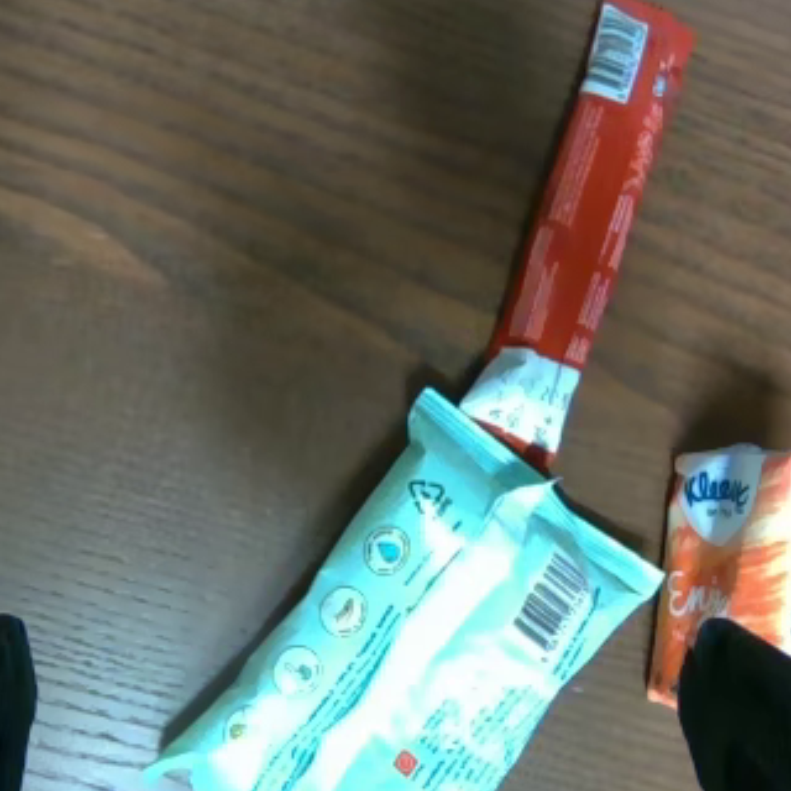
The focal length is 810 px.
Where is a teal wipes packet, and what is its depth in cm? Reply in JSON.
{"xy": [372, 723], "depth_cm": 20.7}
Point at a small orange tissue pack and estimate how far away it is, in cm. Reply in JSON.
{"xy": [772, 522], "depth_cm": 19.5}
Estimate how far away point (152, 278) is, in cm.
23.5
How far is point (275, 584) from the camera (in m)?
0.230
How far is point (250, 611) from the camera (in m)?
0.228
